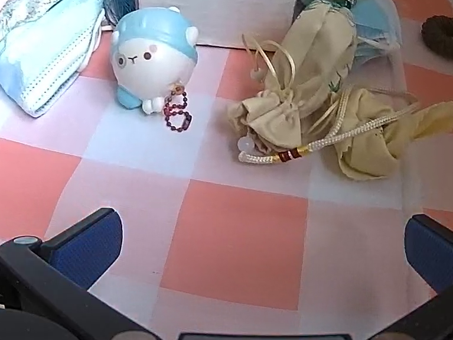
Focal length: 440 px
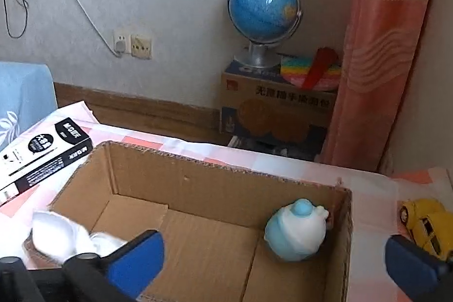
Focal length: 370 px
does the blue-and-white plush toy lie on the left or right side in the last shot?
right
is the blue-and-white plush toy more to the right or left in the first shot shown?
left
